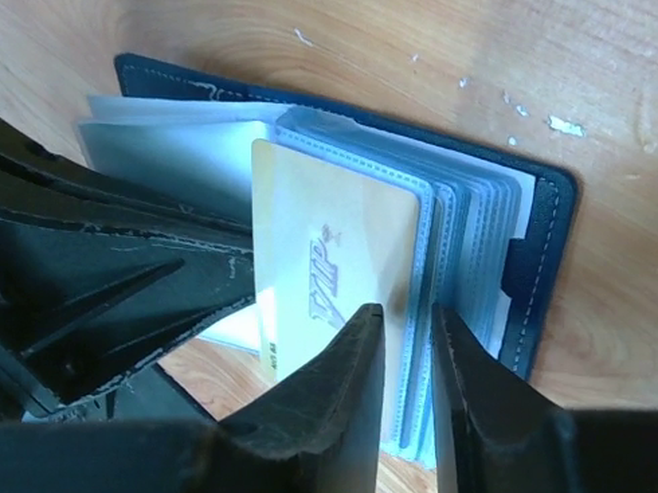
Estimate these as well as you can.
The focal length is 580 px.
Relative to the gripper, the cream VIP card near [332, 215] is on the left.
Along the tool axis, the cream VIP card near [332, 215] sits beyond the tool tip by 2.2 cm.
